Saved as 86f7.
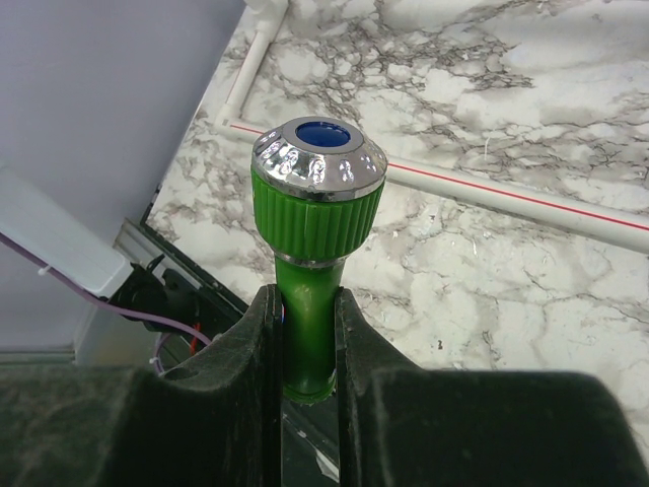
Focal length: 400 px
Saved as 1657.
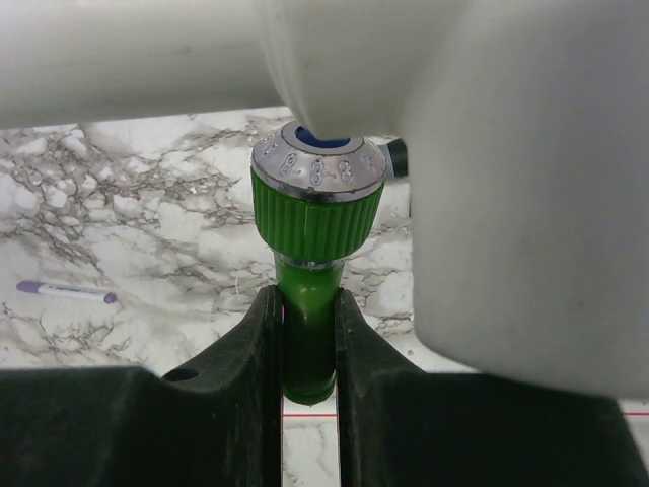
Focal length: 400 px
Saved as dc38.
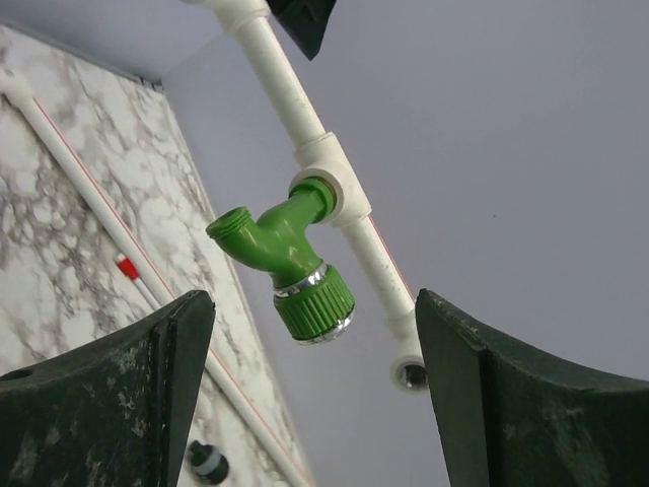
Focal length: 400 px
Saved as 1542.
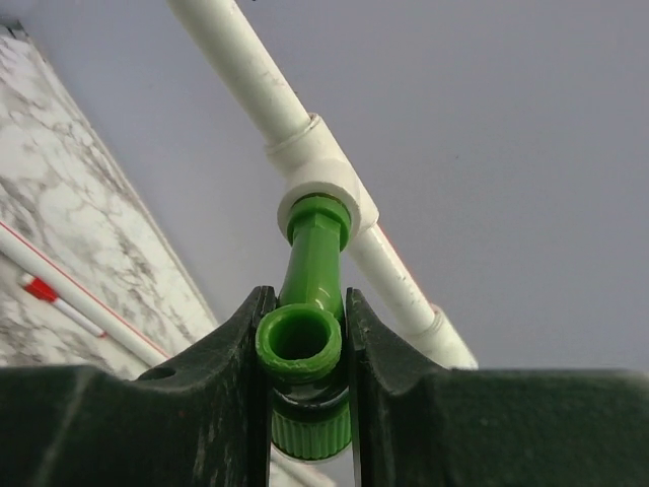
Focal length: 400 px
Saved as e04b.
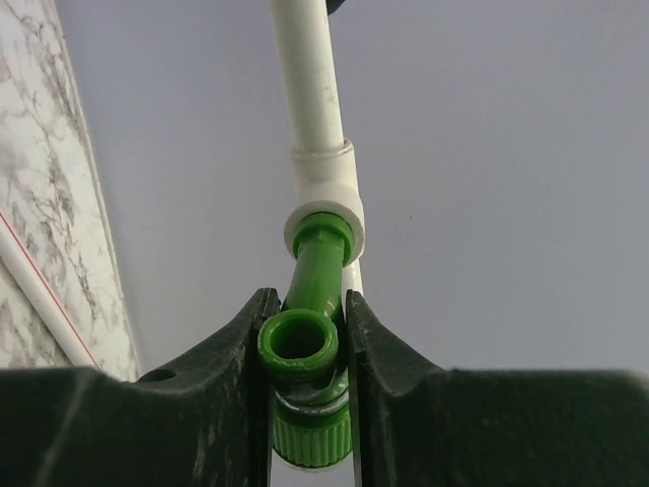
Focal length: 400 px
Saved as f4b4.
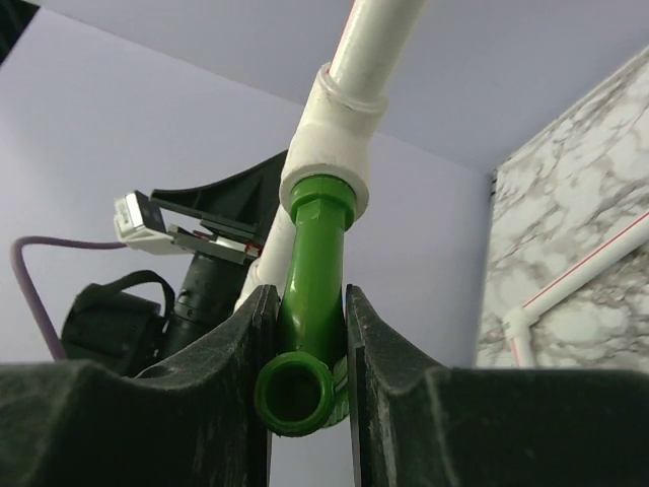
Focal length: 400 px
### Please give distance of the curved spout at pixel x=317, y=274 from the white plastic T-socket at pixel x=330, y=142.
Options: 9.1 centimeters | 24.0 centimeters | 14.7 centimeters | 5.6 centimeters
5.6 centimeters

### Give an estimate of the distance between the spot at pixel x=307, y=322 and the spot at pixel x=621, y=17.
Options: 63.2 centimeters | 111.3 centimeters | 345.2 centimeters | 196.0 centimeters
63.2 centimeters

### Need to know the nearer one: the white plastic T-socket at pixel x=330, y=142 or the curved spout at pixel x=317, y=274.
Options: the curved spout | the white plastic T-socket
the curved spout

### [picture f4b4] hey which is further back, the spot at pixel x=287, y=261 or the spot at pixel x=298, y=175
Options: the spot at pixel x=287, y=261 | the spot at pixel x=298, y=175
the spot at pixel x=287, y=261

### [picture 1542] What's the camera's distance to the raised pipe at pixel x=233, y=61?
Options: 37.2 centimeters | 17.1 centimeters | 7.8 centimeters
17.1 centimeters

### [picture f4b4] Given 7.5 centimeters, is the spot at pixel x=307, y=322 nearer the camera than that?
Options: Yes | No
No

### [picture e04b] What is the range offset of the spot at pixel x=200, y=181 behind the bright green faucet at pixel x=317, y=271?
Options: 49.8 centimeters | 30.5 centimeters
49.8 centimeters

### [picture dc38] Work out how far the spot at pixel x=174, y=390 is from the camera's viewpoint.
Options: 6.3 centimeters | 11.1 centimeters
11.1 centimeters

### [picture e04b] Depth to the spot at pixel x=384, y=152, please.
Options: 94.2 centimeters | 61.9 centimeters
61.9 centimeters

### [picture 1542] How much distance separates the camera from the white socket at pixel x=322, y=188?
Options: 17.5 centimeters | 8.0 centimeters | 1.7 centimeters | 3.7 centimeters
17.5 centimeters

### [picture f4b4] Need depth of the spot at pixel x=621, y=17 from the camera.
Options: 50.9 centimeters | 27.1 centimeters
50.9 centimeters

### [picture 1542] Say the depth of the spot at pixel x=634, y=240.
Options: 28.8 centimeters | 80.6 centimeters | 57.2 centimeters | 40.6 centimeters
57.2 centimeters

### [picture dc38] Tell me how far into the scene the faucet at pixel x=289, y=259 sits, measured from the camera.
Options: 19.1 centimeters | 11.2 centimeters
19.1 centimeters

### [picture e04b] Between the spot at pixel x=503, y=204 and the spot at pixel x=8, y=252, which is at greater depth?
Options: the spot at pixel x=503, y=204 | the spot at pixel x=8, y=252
the spot at pixel x=503, y=204

